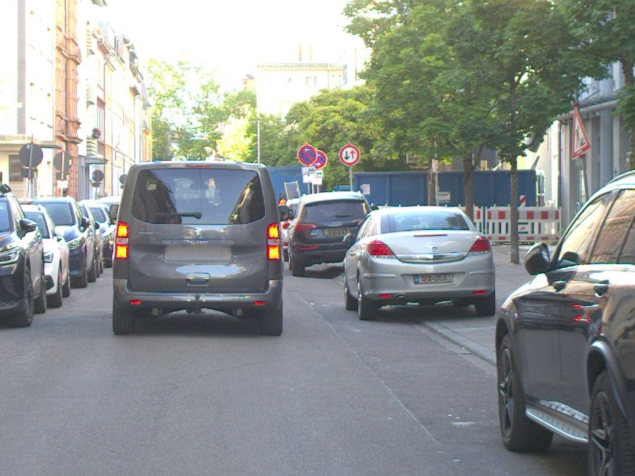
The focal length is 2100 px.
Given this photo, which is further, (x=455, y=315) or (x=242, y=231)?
(x=455, y=315)

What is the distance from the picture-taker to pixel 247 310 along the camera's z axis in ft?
71.4

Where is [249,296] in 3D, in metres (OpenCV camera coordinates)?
(-0.71, 0.61, 21.84)

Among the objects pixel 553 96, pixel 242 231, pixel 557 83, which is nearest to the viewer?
pixel 242 231

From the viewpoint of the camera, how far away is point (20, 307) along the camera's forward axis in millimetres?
23944

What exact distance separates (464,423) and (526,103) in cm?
2848

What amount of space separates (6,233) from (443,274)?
532cm

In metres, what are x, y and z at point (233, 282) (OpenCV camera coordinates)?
(-0.87, 0.46, 21.86)

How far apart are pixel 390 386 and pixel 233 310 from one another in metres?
5.14

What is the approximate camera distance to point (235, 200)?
2190 cm

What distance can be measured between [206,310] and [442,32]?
30558 mm

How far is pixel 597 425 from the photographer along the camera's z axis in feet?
35.7

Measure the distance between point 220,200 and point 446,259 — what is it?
4.51 m

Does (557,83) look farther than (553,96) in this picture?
Yes

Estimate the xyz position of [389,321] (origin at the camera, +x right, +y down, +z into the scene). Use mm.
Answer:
(892, 1034, 26124)

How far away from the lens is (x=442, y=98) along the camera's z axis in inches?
1960

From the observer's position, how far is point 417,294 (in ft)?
84.4

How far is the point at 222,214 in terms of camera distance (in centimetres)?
2187

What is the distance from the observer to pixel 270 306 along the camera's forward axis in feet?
70.4

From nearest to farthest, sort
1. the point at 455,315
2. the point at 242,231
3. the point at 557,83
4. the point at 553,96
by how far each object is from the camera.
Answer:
the point at 242,231
the point at 455,315
the point at 553,96
the point at 557,83

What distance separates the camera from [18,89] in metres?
63.3

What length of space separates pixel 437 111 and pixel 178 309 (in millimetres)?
30093
